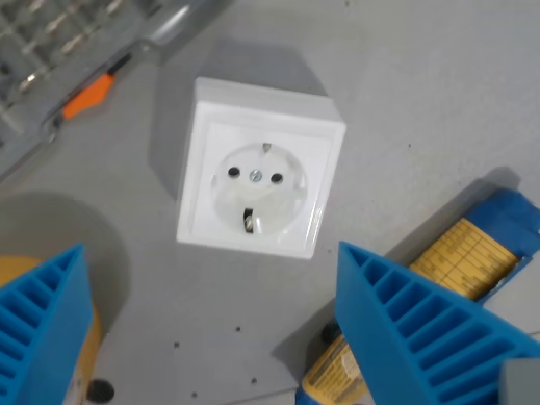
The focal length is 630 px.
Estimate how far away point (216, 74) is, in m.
0.286
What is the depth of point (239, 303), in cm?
34.1
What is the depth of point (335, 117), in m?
0.259
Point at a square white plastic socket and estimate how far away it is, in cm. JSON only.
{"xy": [263, 151], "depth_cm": 26.5}
